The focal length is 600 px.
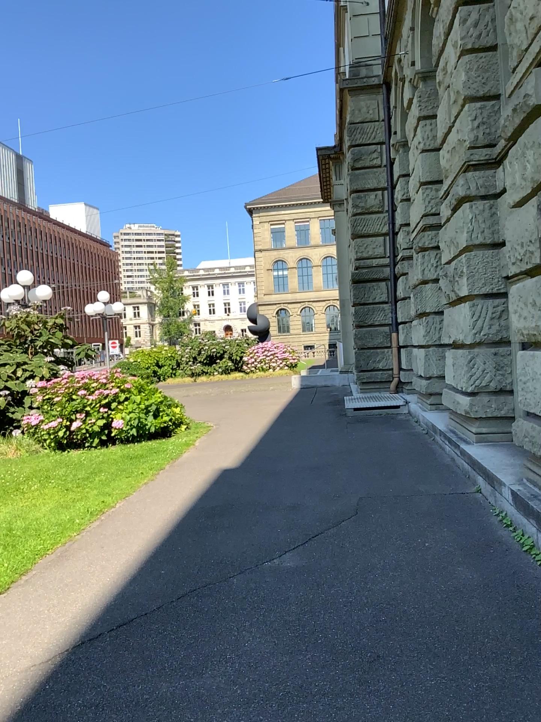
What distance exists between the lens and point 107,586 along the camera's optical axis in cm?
384

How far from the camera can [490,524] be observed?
446 centimetres

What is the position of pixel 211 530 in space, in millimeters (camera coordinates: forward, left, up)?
(4805, 463, -1414)

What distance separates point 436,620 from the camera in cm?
309

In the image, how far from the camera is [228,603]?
11.4 feet

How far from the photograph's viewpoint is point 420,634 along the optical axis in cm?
296

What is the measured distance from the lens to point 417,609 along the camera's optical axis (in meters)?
3.23

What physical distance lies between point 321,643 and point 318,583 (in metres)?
0.71

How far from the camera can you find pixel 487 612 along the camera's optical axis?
3143 millimetres

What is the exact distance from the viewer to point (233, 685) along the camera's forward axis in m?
2.64

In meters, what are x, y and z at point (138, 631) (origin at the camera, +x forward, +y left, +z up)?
(3.20, 0.70, -1.48)

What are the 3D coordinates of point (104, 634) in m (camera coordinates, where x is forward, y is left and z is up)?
(3.20, 0.88, -1.49)

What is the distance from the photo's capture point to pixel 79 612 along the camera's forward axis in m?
3.50

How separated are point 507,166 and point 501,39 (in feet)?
3.58
